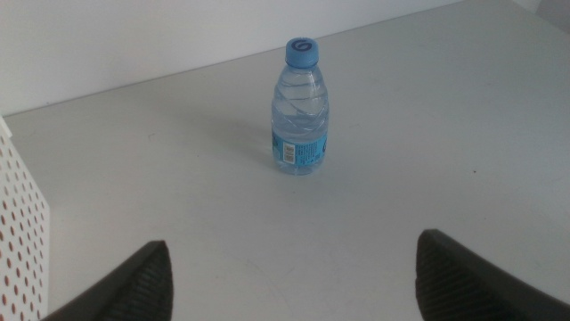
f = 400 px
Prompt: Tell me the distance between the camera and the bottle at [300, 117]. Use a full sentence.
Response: The estimated depth of the bottle at [300, 117] from the camera is 41.3 cm.

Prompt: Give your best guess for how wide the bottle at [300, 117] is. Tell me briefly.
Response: The breadth of the bottle at [300, 117] is about 6.2 cm.

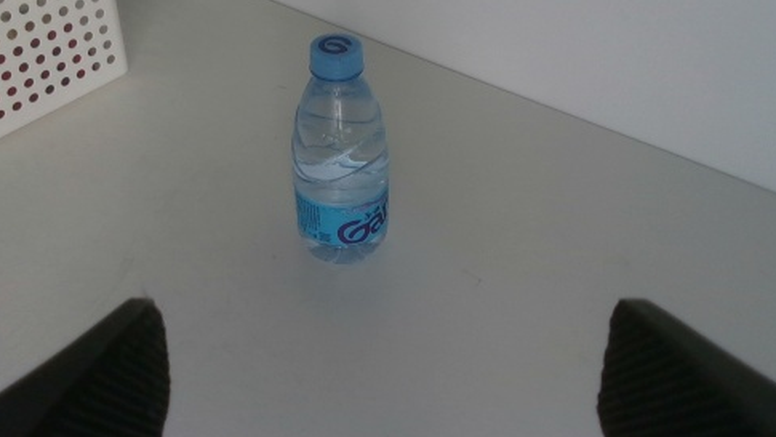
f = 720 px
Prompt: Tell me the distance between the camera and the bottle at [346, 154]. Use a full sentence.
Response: The estimated depth of the bottle at [346, 154] from the camera is 44.1 cm.

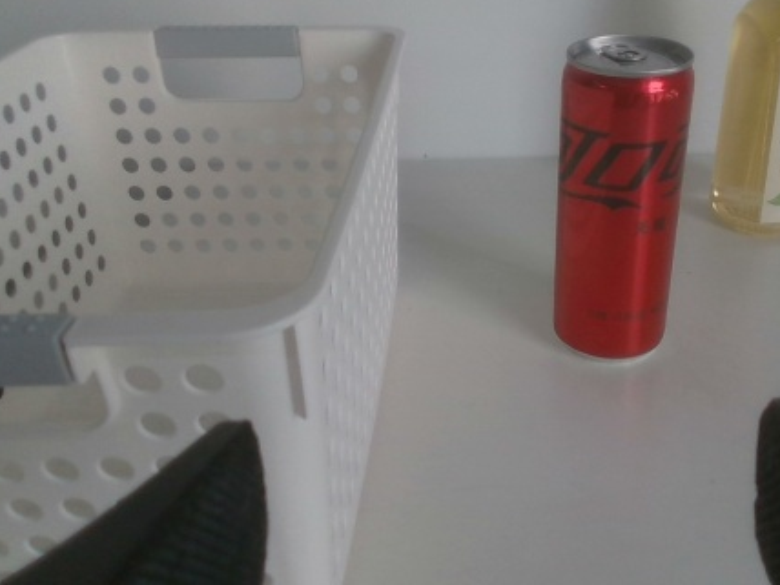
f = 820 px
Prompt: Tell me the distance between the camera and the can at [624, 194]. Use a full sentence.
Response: The estimated depth of the can at [624, 194] from the camera is 34.9 cm.

